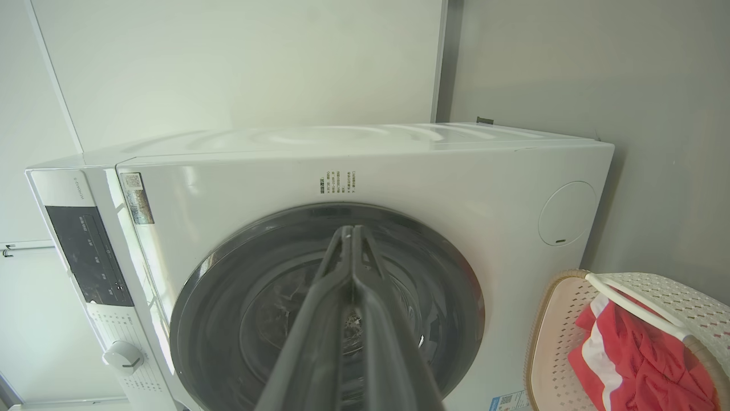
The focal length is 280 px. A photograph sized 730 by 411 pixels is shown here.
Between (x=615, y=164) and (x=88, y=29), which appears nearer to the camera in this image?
(x=615, y=164)

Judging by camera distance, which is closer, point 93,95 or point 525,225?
point 525,225

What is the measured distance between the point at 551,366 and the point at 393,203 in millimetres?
378

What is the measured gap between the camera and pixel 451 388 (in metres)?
0.503

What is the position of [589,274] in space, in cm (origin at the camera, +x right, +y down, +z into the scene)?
(29.3, 6.1, 35.7)

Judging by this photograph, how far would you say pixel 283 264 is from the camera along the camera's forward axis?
16.13 inches

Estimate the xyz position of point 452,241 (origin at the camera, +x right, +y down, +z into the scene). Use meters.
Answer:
(0.130, 0.020, 0.419)

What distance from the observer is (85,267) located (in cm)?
38.8

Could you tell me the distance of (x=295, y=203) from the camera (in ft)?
1.221

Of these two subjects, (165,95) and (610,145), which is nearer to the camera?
(610,145)

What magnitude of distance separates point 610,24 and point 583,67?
70mm

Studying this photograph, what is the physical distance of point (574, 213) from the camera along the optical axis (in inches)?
16.89

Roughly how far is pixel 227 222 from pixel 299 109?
0.586 meters

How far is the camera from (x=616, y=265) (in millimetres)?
434

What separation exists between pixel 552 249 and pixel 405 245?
0.249m

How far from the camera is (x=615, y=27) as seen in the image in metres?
0.407

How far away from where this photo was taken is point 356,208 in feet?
1.211

